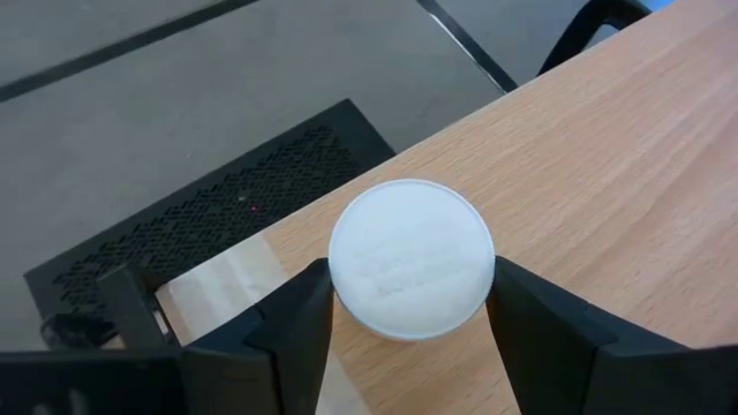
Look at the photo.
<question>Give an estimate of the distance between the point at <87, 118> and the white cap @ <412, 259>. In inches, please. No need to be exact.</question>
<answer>64</answer>
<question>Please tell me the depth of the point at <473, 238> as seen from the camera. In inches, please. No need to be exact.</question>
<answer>4</answer>
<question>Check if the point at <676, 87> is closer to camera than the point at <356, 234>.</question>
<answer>no</answer>
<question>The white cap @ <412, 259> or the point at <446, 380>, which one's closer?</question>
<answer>white cap @ <412, 259></answer>
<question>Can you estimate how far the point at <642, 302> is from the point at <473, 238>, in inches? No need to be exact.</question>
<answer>5</answer>
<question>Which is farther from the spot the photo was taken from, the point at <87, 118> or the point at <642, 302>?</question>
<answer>point at <87, 118></answer>
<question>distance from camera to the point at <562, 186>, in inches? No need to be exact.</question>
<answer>7</answer>
